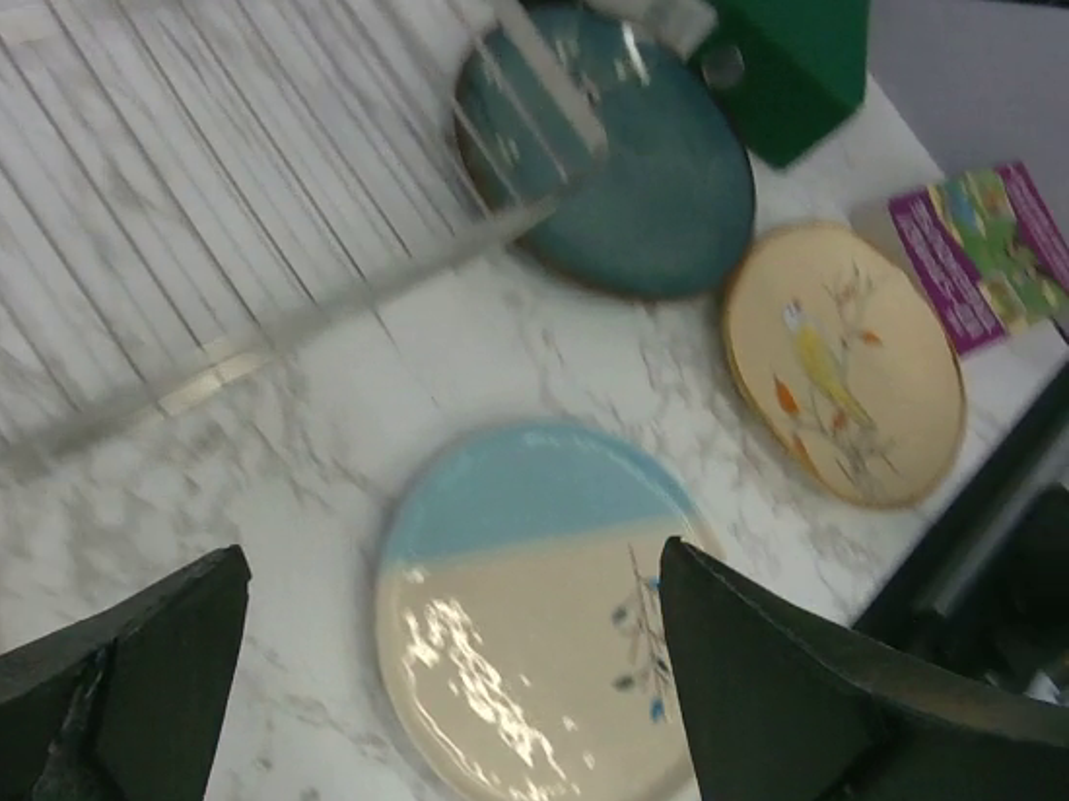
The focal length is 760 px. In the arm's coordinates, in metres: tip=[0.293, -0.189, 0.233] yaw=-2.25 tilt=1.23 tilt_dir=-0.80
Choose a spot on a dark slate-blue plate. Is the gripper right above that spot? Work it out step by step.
Dark slate-blue plate: pixel (655, 224)
Spot straight below the gripper: (298, 658)
Gap right in the picture ≈ 0.206 m
Gap up in the picture ≈ 0.274 m
Picture right, in the arm's axes = (cos(yaw), sin(yaw)) = (cos(-2.25), sin(-2.25)) = (-0.628, -0.778)
Picture up, in the arm's axes = (-sin(yaw), cos(yaw)) = (0.778, -0.628)
Move = gap right × picture right + gap up × picture up = 0.206 × (-0.628, -0.778) + 0.274 × (0.778, -0.628) = (0.084, -0.332) m
Goal = tip + move = (0.293, -0.189) + (0.084, -0.332) = (0.377, -0.521) m
Distance to move = √(0.084² + (-0.332)²) = 0.342 m
Lined up (within 0.02 m)? 0.342 ≥ 0.02, so no
